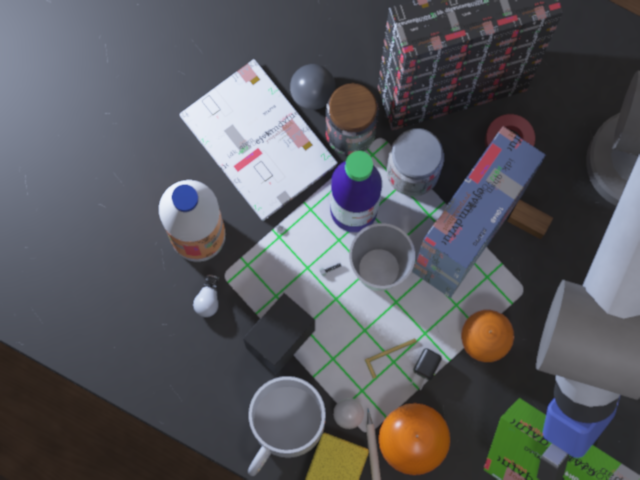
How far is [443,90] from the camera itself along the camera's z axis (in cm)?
186.2

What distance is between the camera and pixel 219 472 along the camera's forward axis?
2728 mm

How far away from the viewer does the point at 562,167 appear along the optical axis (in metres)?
1.967

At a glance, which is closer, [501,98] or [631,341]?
[631,341]

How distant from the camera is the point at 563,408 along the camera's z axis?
5.282ft

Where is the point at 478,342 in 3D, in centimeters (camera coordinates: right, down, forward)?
(19.0, 12.3, 186.7)

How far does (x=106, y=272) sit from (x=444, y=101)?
1.539ft

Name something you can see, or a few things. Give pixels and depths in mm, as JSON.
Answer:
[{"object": "book", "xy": [258, 140], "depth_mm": 1960}, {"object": "box", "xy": [460, 54], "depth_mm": 1736}]

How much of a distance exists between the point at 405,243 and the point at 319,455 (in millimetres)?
274

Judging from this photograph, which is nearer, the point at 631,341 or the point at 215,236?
the point at 631,341

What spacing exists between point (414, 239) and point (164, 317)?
0.326m

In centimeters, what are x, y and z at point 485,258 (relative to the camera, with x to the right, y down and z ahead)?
(20.6, 2.3, 194.3)

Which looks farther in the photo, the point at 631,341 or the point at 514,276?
the point at 514,276

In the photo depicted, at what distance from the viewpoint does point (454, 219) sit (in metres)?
1.740

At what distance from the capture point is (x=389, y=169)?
1.913 metres

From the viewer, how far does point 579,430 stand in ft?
5.278

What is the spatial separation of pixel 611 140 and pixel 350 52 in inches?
13.73

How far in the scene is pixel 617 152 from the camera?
1899 millimetres
